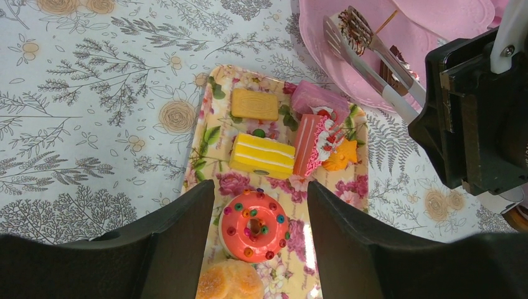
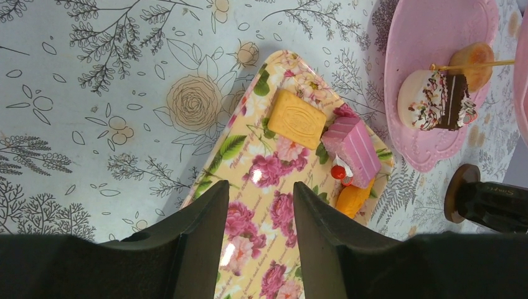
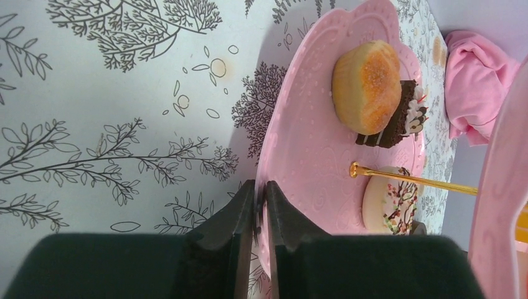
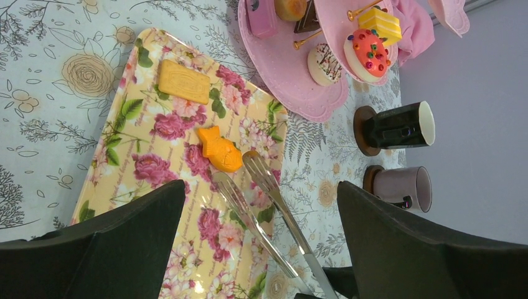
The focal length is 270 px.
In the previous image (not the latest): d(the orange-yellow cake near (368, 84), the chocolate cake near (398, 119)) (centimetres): 6
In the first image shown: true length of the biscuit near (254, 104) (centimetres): 6
